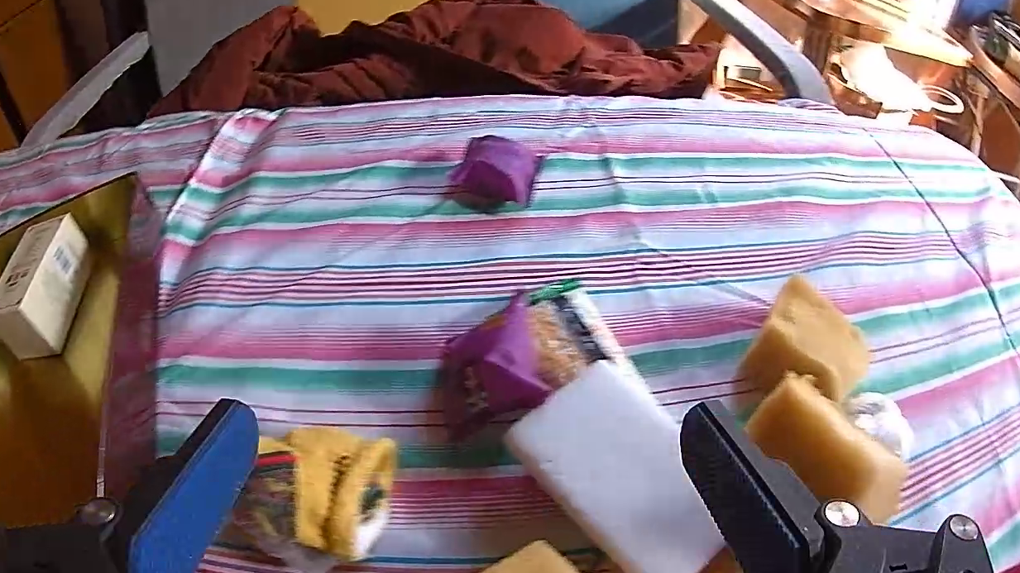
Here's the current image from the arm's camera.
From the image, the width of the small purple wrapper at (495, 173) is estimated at 5 centimeters.
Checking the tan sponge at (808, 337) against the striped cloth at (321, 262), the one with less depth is the tan sponge.
